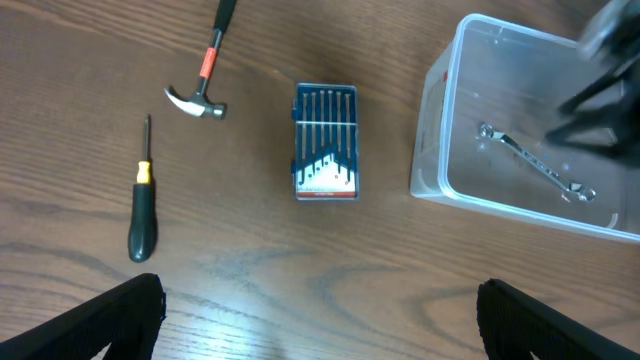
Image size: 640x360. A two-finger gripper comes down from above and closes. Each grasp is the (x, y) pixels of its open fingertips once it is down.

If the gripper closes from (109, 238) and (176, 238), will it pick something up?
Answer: Yes

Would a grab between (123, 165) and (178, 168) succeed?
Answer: No

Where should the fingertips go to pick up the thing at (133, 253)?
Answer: [[125, 210], [166, 211]]

